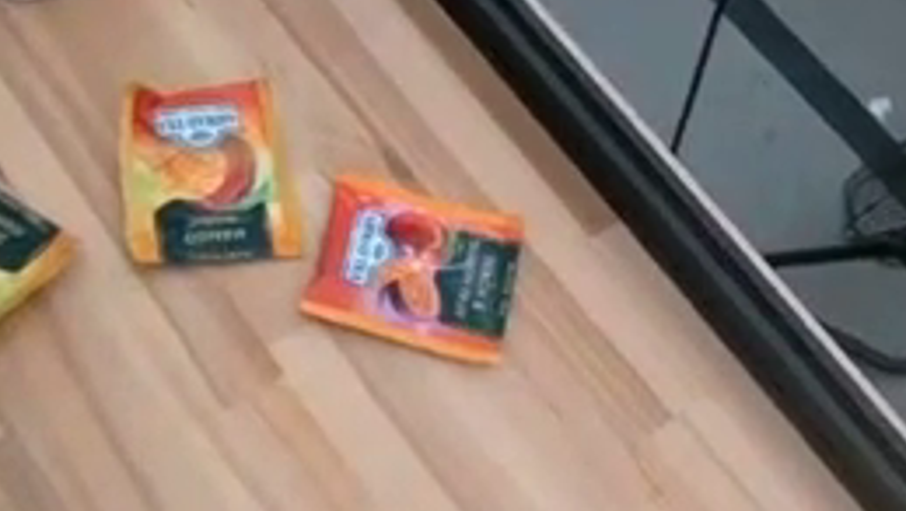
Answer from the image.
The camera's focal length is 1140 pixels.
Query: I'm curious how wide the orange-red square sachet at pixel (414, 285) is.
1) 7.3cm 2) 3.3cm
Result: 1) 7.3cm
Query: What's the distance to the orange-red square sachet at pixel (414, 285) from the camera position?
1) 42.8cm 2) 79.3cm 3) 147.2cm
Result: 1) 42.8cm
